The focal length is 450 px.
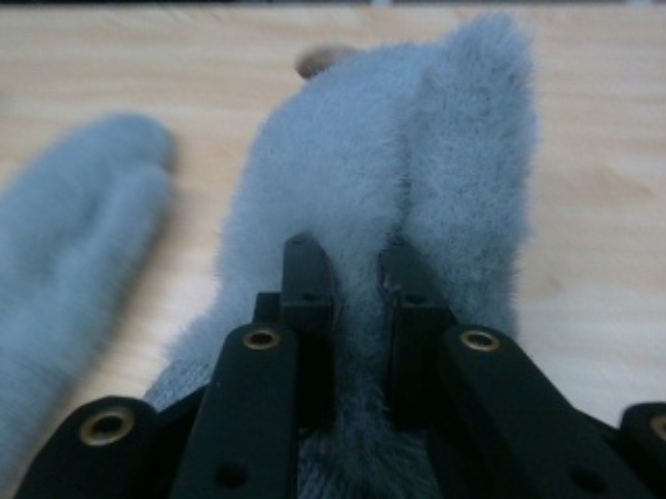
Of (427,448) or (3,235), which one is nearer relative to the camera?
(427,448)

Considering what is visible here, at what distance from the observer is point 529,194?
0.816 ft

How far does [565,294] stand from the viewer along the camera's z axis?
214mm

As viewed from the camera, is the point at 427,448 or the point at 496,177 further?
the point at 496,177

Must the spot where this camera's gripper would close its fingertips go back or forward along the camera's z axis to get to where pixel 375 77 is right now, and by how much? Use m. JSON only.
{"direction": "forward", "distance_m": 0.032}

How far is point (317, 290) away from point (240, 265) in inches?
1.91

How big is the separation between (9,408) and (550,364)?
0.720ft

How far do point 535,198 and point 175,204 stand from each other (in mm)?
201

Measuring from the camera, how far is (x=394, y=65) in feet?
0.49

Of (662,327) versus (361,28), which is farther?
(361,28)

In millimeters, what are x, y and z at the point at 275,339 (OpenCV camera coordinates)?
(-9, 14, 70)

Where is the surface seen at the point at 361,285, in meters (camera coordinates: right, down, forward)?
(0.006, 0.008, 0.099)

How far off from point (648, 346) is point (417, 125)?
0.487ft

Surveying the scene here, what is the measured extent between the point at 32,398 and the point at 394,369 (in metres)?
0.16

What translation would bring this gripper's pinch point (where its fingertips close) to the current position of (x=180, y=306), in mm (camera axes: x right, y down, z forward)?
(-77, 22, 108)

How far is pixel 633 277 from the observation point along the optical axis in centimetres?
21.6

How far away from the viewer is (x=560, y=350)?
199 mm

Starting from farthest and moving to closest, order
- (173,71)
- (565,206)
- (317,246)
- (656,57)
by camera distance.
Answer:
(173,71) > (656,57) > (565,206) > (317,246)

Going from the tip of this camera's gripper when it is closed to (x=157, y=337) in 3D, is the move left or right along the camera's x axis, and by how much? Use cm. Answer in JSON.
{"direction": "left", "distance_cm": 8.5}

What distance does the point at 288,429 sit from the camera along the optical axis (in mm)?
53

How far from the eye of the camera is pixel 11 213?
221mm

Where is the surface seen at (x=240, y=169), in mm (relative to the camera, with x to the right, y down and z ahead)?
(-58, -49, 276)

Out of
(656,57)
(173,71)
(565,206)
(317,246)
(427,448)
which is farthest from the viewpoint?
(173,71)

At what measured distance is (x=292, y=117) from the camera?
0.481 feet

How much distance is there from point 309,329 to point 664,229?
226 millimetres

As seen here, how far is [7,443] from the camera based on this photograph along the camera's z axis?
0.544ft

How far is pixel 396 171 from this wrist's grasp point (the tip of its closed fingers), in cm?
3.0
